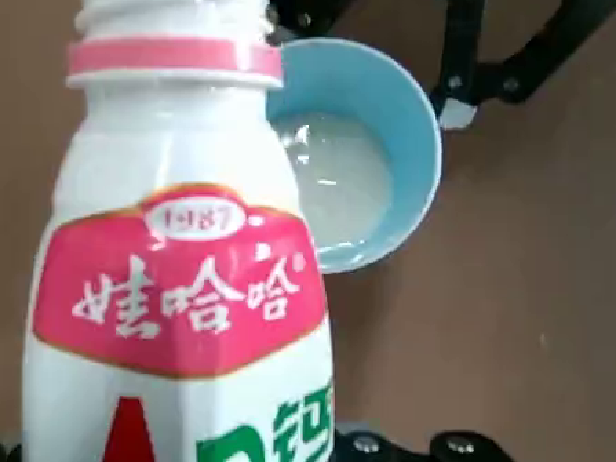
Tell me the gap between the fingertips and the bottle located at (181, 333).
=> I estimate 3.2 inches.
